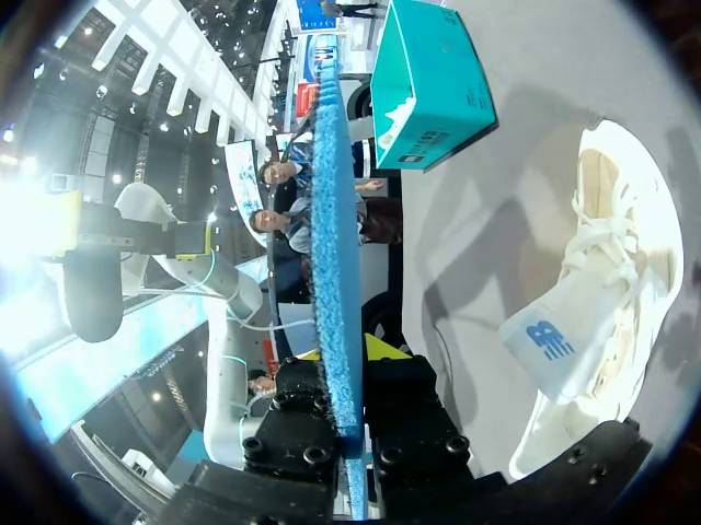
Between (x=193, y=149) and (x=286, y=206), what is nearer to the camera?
(x=286, y=206)

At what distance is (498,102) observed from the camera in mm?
249

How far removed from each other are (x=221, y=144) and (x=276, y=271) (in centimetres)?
515.3

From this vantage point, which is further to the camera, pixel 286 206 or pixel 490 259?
pixel 286 206

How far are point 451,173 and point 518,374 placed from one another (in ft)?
1.361

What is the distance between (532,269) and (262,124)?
25.896 ft

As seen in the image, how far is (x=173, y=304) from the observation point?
4.011 meters

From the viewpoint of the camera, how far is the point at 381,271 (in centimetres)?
266.9

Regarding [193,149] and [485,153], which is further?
[193,149]

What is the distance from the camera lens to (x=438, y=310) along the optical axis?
1.849 feet

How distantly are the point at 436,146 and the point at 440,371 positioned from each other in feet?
1.786

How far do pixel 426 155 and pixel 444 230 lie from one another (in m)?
0.182

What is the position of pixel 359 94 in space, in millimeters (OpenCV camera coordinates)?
(53, -1947, 2392)

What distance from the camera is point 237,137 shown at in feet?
19.729

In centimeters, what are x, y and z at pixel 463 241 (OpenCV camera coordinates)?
(21.9, -2.2, 43.4)

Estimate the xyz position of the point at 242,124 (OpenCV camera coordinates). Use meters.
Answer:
(-3.633, -4.130, 6.018)

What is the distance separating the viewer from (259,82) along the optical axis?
5.709 meters

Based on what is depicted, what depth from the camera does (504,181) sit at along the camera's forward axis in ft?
0.934

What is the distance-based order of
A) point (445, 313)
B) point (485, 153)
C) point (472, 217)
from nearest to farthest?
point (485, 153)
point (472, 217)
point (445, 313)

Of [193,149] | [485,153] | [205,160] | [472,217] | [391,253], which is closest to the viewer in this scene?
[485,153]

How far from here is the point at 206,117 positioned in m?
4.641

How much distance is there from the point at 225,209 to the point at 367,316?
5.018 m

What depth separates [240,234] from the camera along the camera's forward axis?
18.400ft
